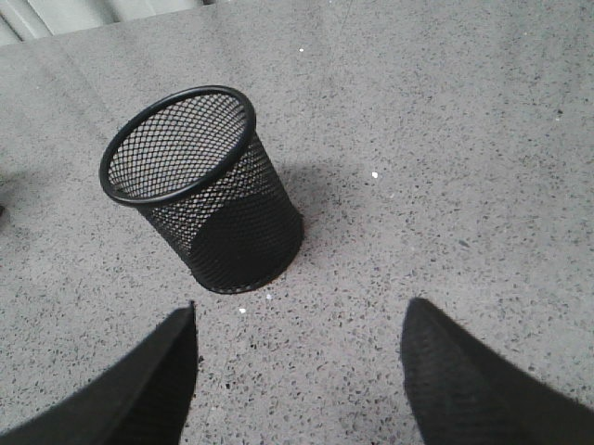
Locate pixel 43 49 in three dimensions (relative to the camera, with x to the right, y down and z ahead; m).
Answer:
(-0.376, -0.239, 0.669)

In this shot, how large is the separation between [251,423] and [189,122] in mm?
175

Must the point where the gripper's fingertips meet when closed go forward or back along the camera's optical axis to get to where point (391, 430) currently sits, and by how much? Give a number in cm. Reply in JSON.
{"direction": "forward", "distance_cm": 9.2}

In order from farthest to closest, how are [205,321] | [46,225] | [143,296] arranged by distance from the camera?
[46,225], [143,296], [205,321]

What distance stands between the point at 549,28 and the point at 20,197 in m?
0.482

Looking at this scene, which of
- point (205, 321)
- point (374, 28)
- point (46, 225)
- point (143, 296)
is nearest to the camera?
point (205, 321)

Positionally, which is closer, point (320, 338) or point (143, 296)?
point (320, 338)

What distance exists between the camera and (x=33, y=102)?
22.13 inches

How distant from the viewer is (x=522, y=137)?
0.297 meters

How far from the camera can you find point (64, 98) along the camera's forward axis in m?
0.542

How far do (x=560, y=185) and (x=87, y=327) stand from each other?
307mm

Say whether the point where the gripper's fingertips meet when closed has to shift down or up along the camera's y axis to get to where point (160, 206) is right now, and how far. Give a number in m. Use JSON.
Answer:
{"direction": "up", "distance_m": 0.035}

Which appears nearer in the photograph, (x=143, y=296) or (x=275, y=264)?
(x=275, y=264)

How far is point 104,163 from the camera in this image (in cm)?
24.7

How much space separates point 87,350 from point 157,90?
0.964 ft

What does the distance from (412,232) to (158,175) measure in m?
0.161

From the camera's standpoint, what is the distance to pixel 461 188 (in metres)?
0.285

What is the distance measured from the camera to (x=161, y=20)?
1.984 ft

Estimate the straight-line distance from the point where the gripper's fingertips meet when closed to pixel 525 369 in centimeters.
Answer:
14.3

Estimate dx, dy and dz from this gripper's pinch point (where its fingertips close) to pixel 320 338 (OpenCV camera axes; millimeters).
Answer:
(10, 37, 132)

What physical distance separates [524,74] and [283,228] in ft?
0.698

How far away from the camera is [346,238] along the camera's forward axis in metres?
0.288

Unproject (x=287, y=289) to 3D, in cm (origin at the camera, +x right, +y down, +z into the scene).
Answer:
(-0.8, 4.7, 27.7)

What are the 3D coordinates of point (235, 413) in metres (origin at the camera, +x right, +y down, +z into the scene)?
(-0.034, 0.104, 0.237)

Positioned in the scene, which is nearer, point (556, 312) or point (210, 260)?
point (556, 312)

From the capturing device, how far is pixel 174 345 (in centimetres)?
9.2

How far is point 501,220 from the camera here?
0.861 ft
